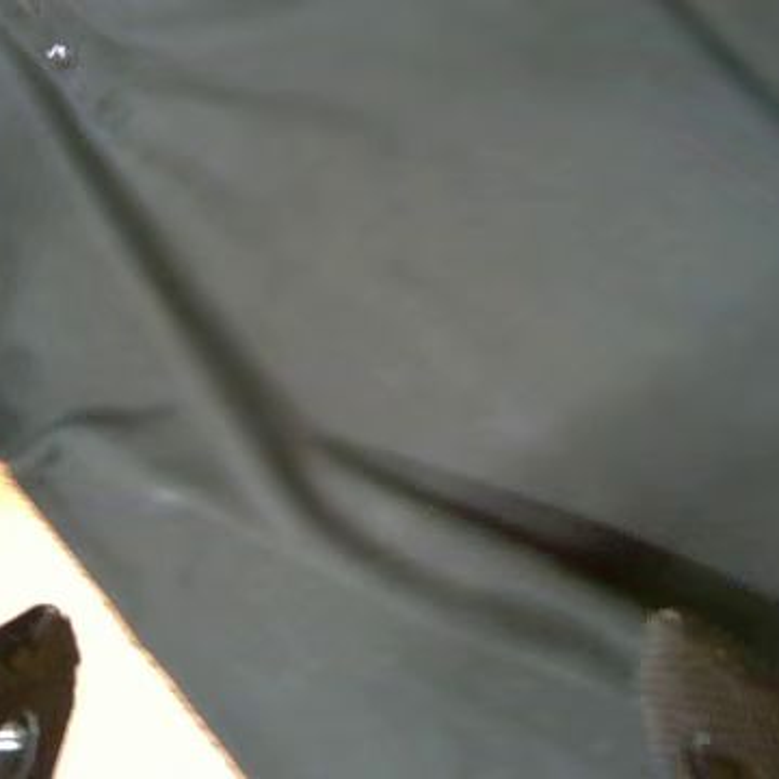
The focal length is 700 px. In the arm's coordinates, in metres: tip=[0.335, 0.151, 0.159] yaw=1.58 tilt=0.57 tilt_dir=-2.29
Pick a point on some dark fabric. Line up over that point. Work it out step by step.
Dark fabric: pixel (477, 325)
Where the gripper would land: (564, 461)
Gap right in the picture ≈ -0.033 m
Gap up in the picture ≈ 0.047 m
Picture right, in the arm's axes = (cos(yaw), sin(yaw)) = (cos(1.58), sin(1.58)) = (-0.009, 1.000)
Picture up, in the arm's axes = (-sin(yaw), cos(yaw)) = (-1.000, -0.009)
Move = gap right · picture right + gap up · picture up = -0.033 · (-0.009, 1.000) + 0.047 · (-1.000, -0.009) = (-0.047, -0.033) m
Target = tip + move = (0.335, 0.151) + (-0.047, -0.033) = (0.288, 0.118) m
Length of the move = √((-0.047)² + (-0.033)²) = 0.057 m
Lined up before moving (within 0.02 m)? 0.057 ≥ 0.02, so no
